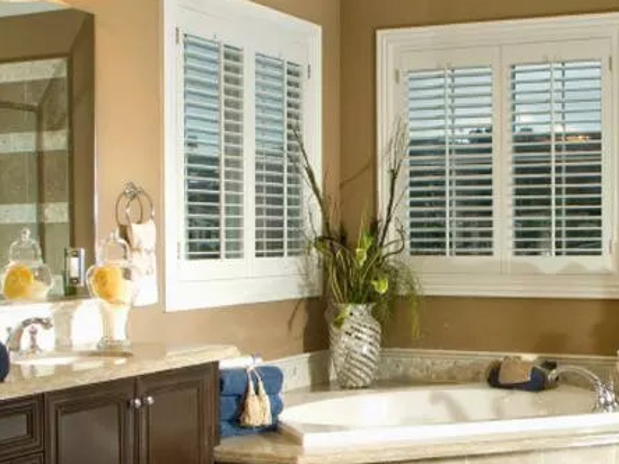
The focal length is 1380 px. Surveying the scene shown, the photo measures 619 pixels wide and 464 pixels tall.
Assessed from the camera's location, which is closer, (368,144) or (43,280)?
(43,280)

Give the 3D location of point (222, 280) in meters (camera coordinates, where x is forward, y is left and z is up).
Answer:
(4.98, 0.31, -0.18)

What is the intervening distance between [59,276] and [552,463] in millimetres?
1649

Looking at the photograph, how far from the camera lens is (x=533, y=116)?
5572 millimetres

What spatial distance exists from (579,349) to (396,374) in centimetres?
79

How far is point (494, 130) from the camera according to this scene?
565 cm

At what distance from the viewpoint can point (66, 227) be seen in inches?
161

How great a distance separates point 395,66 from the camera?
583 cm

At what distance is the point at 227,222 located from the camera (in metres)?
5.01

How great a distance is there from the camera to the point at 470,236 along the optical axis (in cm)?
570

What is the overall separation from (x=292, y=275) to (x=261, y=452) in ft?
4.83

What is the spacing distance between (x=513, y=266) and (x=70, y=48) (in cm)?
226

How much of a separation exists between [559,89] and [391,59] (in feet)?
2.45

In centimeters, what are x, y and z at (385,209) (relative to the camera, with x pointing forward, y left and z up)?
(580, -32, 9)

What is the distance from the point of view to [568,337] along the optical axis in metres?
5.55

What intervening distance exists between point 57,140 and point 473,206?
7.10ft

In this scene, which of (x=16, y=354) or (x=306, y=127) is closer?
(x=16, y=354)

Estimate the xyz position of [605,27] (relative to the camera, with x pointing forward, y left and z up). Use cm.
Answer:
(545, -118, 82)

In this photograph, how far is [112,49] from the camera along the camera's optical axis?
4.33 metres

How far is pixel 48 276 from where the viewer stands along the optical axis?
12.8 feet

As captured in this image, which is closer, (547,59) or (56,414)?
(56,414)
